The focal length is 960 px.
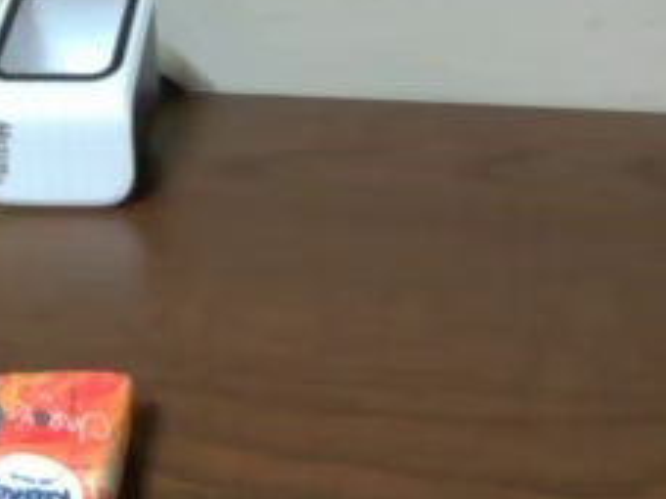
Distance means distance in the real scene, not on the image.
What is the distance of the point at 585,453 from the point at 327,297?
0.133 m

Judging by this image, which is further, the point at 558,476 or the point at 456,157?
the point at 456,157

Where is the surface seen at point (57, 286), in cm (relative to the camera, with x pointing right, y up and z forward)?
(-12.6, -1.7, 42.9)

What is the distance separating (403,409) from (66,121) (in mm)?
220

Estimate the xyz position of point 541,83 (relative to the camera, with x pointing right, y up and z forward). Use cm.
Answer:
(12.7, 10.1, 58.8)

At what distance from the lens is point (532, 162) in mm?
532

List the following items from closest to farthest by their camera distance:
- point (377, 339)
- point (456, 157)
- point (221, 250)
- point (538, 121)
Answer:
1. point (377, 339)
2. point (221, 250)
3. point (456, 157)
4. point (538, 121)

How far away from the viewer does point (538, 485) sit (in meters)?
0.329

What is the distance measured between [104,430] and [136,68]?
8.71 inches

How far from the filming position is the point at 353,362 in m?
0.385

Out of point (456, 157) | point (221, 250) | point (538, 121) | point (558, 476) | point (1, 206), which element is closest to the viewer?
point (558, 476)

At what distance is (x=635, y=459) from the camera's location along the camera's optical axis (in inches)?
13.36

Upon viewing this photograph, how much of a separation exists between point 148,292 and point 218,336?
0.048m

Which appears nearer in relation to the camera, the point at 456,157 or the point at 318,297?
the point at 318,297

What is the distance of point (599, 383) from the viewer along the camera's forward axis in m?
0.375

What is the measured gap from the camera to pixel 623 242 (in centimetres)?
46.3

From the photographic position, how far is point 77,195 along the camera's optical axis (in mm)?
479

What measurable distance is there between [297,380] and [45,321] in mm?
116

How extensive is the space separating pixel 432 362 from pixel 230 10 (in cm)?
29.5

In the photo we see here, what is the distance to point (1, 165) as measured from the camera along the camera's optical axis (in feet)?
1.539

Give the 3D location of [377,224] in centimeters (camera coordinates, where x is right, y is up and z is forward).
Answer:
(2.1, 1.2, 47.5)

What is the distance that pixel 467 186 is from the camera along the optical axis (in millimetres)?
512

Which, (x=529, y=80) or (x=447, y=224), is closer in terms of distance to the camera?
(x=447, y=224)
